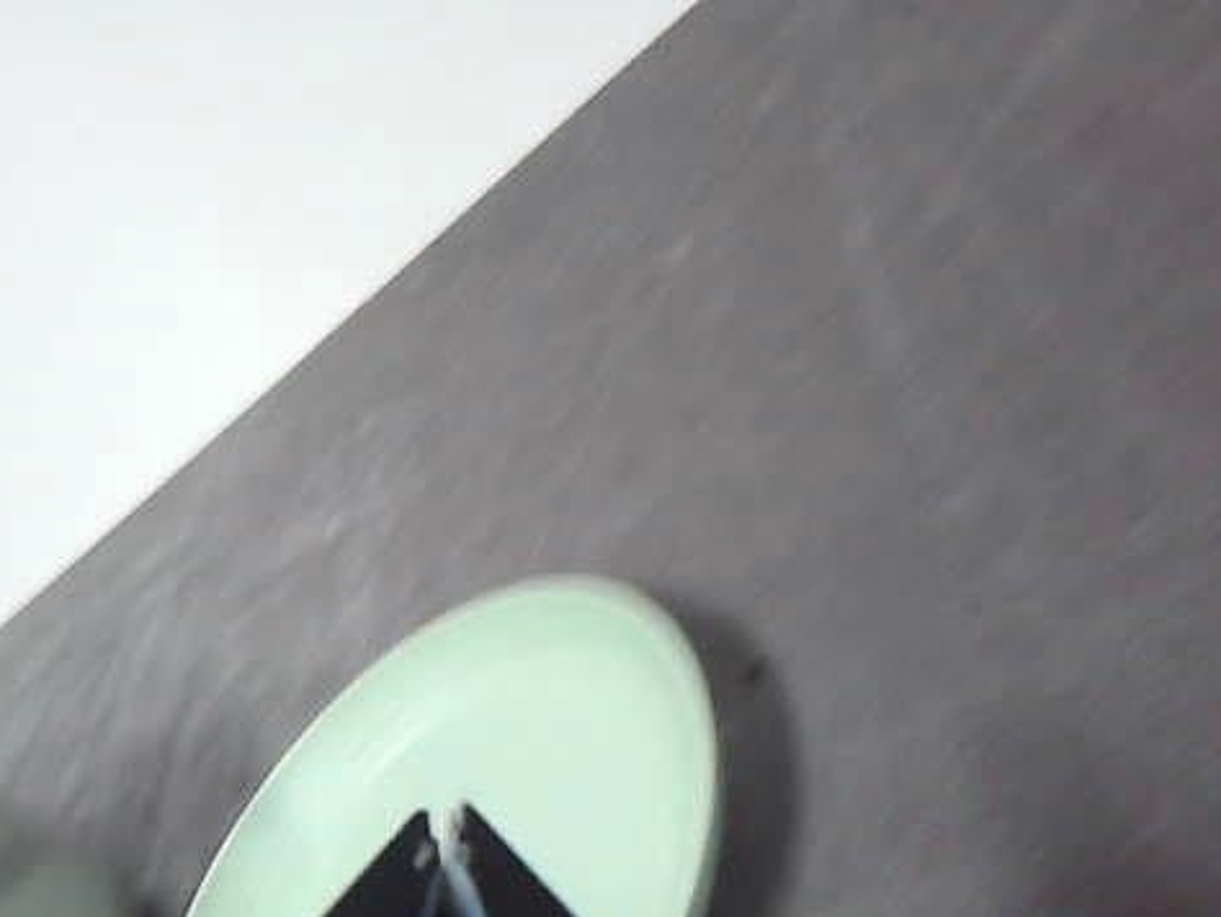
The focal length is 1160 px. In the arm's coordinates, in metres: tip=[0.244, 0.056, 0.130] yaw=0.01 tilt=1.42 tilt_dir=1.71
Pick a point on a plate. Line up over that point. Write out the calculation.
Plate: pixel (565, 748)
Where the gripper would land: below the image
Offset right in the image ≈ -0.048 m
Offset up in the image ≈ 0.155 m
Image right, in the arm's axes = (cos(yaw), sin(yaw)) = (cos(0.01), sin(0.01)) = (1.000, 0.010)
Image up, in the arm's axes = (-sin(yaw), cos(yaw)) = (-0.010, 1.000)
Move = offset right * image right + offset up * image up = -0.048 * (1.000, 0.010) + 0.155 * (-0.010, 1.000) = (-0.050, 0.155) m
Target = tip + move = (0.244, 0.056) + (-0.050, 0.155) = (0.194, 0.211) m
Length of the move = sqrt((-0.050)^2 + 0.155^2) = 0.163 m
Lined up already (within 0.02 m)? 0.163 >= 0.02, so no
